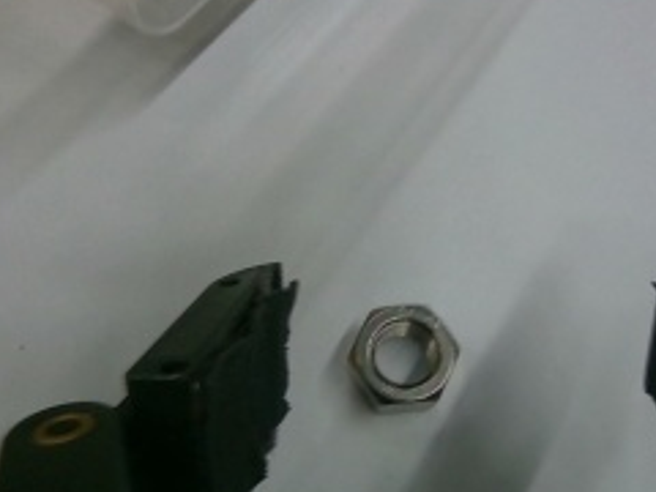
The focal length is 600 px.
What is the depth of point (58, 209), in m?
0.139
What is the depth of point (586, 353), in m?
0.140
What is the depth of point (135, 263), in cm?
13.6
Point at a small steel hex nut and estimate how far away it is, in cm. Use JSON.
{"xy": [392, 321], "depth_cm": 12.6}
